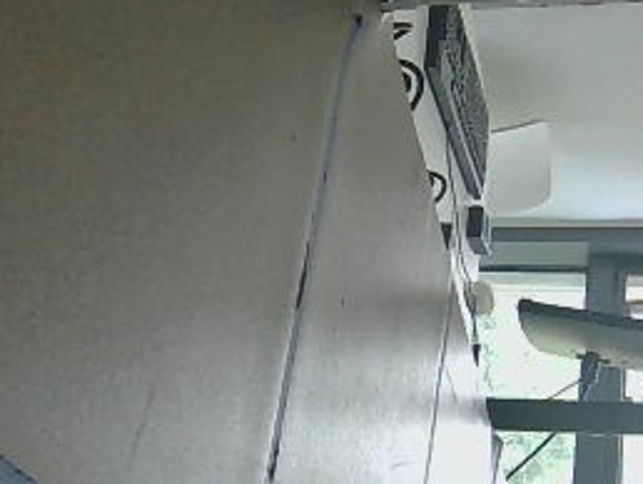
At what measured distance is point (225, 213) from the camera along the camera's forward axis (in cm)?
45.9

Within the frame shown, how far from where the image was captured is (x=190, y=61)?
0.42 meters

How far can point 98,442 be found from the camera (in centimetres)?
35.3

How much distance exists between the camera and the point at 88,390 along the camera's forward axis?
347 mm

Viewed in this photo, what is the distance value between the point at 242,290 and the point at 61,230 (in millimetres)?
159

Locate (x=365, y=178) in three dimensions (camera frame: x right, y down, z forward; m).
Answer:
(0.025, -0.037, 0.679)

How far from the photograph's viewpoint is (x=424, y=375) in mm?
867

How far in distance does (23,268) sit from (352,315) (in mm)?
360

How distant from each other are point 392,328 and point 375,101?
0.15 m

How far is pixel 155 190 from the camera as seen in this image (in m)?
0.39

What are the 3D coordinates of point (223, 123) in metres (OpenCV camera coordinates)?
(-0.038, -0.046, 0.454)

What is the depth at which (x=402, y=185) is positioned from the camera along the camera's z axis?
780mm

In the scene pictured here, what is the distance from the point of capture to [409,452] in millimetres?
822

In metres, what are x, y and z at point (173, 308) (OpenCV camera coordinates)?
(-0.053, 0.023, 0.408)

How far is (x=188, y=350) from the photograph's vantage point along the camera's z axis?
1.390ft

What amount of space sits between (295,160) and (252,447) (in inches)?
5.41

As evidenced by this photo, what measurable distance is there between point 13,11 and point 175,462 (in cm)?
18.0

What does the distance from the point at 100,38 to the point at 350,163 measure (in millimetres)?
301
